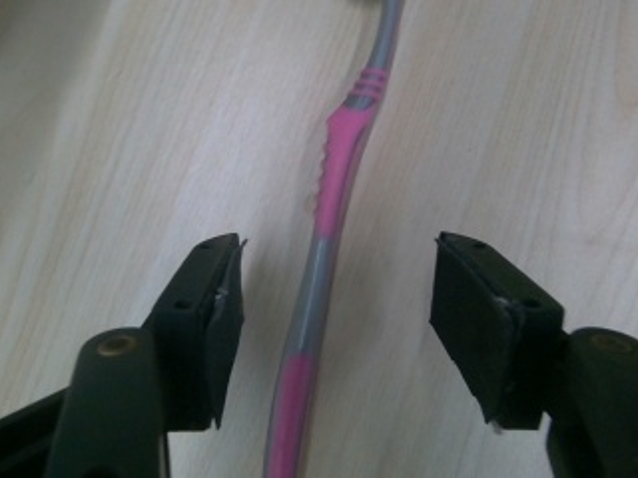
Check whether the spot at pixel 134,369 lies at a greater depth than the spot at pixel 244,118. -> nope
What's the spatial distance between the pink toothbrush at 327,239 and the spot at pixel 441,315? -> about 4.0 centimeters
Out of the pink toothbrush at 327,239 and the spot at pixel 441,315, which is closer in? -> the spot at pixel 441,315
Guess how far the spot at pixel 244,451 is from the lens. -> about 12.4 centimeters
Find the difference in distance from the camera, the spot at pixel 144,232 versus the spot at pixel 529,291. -> about 5.2 centimeters
The spot at pixel 455,150 and the spot at pixel 144,232: distance? -> about 9.8 centimeters
